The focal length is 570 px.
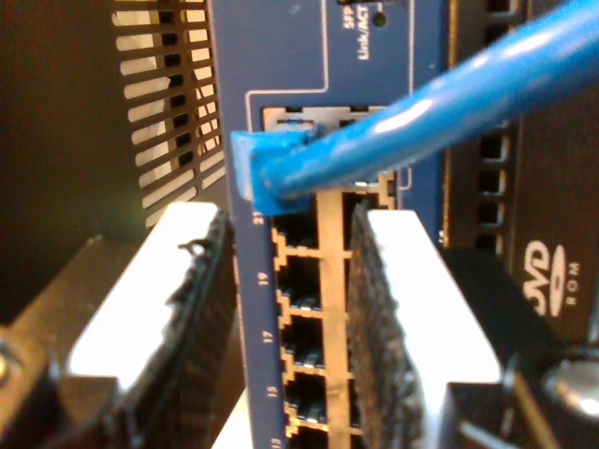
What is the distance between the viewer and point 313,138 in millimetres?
105

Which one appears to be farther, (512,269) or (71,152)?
(71,152)

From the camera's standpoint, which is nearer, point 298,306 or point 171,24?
point 298,306

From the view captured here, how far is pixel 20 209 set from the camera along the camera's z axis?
0.867ft

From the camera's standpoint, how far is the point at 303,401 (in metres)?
0.134

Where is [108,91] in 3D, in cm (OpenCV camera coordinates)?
(-11.1, -7.4, 32.3)

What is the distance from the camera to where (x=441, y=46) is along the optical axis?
96mm

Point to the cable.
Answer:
[441, 93]

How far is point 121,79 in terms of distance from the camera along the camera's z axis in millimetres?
334

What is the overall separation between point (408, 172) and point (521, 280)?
0.090 ft

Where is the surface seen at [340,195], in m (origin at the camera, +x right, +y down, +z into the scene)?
(0.007, -0.005, 0.111)

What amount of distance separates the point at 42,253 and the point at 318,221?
21.0 cm

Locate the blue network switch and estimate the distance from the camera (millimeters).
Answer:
(281, 66), 104 millimeters

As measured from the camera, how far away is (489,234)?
96 mm

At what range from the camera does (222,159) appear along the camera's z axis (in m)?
0.484

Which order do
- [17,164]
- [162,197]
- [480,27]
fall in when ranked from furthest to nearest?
1. [162,197]
2. [17,164]
3. [480,27]

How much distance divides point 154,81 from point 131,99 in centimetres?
3.3

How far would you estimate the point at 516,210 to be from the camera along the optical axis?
3.68 inches

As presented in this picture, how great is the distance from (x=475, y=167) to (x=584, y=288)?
27 millimetres
